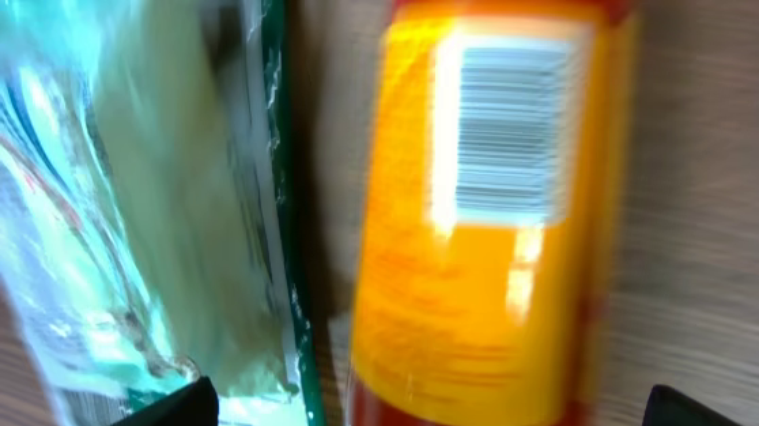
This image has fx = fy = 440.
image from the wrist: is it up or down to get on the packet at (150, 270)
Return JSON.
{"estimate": "up"}
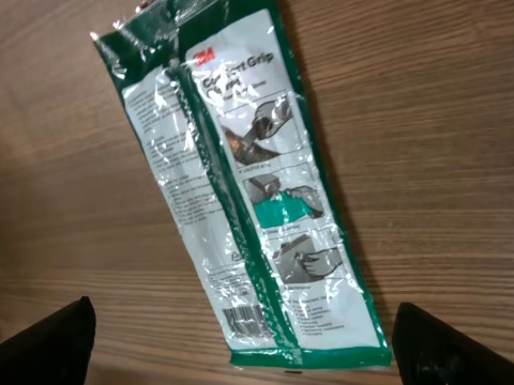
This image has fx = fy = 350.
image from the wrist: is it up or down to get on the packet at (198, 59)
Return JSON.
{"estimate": "up"}
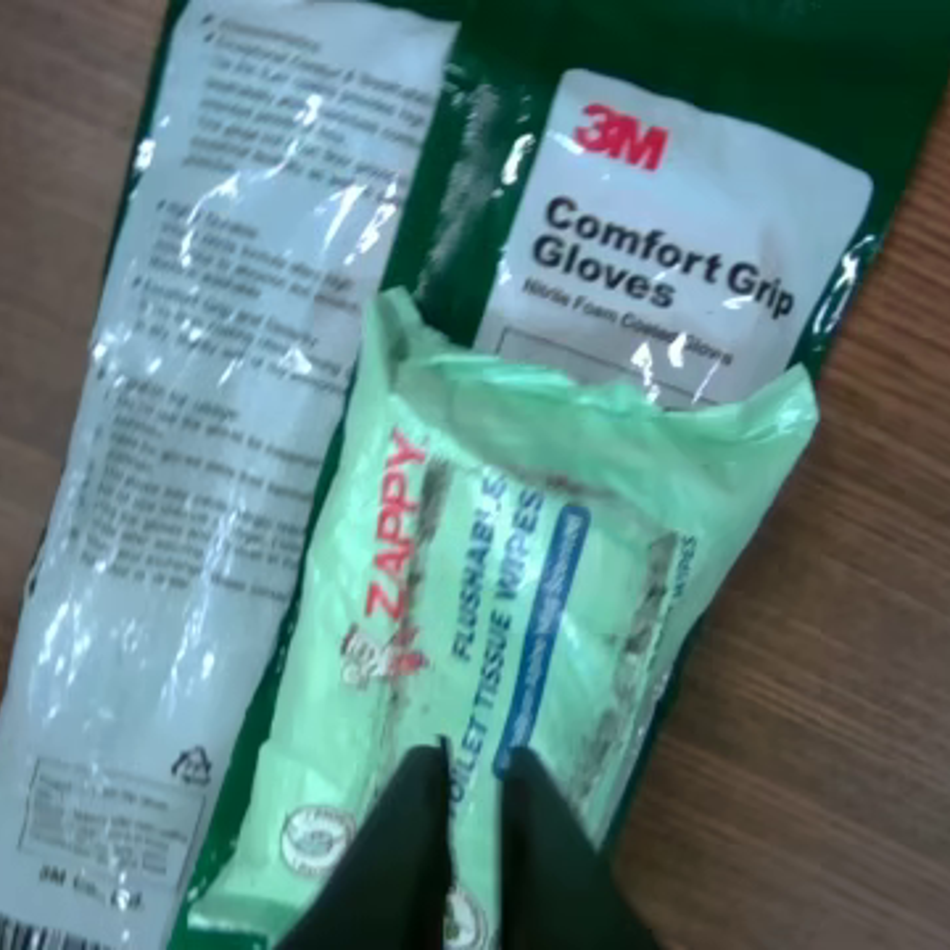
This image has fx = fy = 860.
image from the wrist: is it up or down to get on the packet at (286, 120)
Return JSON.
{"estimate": "up"}
